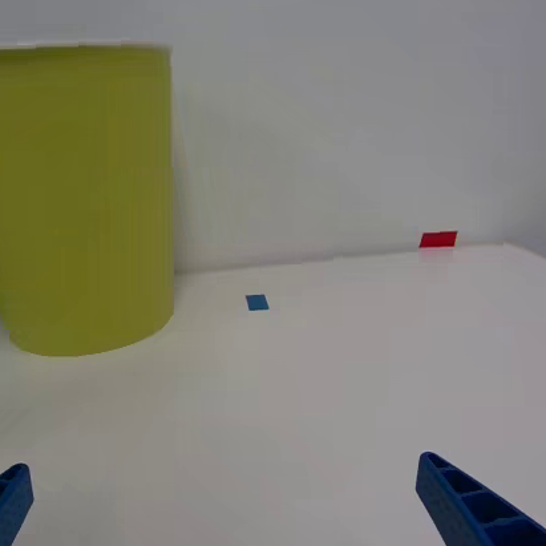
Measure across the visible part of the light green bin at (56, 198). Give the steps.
Actual size ≈ 22.9 cm
Opposite edges: (39, 49), (52, 355)
Apparent size = √((52 − 39)² + (355 − 49)²) = 306 px
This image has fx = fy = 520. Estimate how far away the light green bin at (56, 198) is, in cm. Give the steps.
Distance = focal length × actual size ÷ apparent size = 520 × 22.9 ÷ 306 = 38.9 cm
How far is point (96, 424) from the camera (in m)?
0.346
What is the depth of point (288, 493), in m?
0.279
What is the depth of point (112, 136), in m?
0.364
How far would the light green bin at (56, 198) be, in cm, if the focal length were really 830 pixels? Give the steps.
Distance = focal length × actual size ÷ apparent size = 830 × 22.9 ÷ 306 = 62.1 cm
